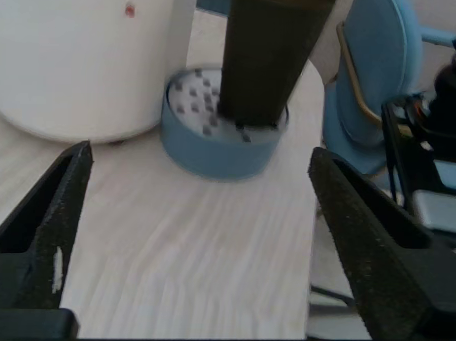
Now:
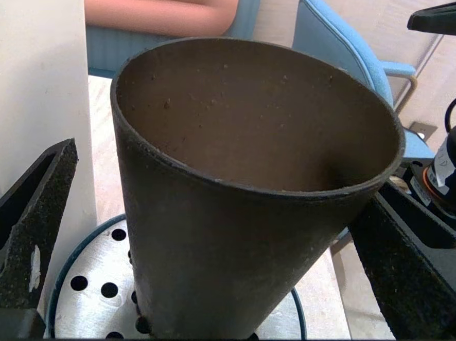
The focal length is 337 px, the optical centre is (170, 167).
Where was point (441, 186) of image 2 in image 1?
[425, 109]
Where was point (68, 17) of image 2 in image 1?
out of view
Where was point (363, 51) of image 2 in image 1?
[404, 9]
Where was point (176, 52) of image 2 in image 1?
out of view
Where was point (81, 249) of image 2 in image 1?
[178, 79]
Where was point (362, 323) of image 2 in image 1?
hidden
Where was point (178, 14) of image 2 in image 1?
out of view
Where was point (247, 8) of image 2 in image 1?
out of view
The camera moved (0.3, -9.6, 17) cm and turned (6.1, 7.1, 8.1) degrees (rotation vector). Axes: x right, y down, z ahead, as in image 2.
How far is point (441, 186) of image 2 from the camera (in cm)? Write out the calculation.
Match in image 1: (425, 109)
Lens distortion: small
Corrected for the turn = (425, 109) rotated by (-6.1, -7.1, -8.1) degrees = (354, 119)
Parallax in x = 354 - 441 = -87 px
Pixels from centre = 354 - 170 = 184 px
Depth = (focal length · move right - pixels from centre · move ahead) / parallax = (337 · 0.3 - 184 · 17) / (-87) = (101.1 - 3128) / (-87) = -3026.9 / (-87) = 34.8 cm
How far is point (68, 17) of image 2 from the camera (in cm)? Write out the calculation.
Match in image 1: out of view, so can't triangulate
Depth by eye ≈ 12.4 cm
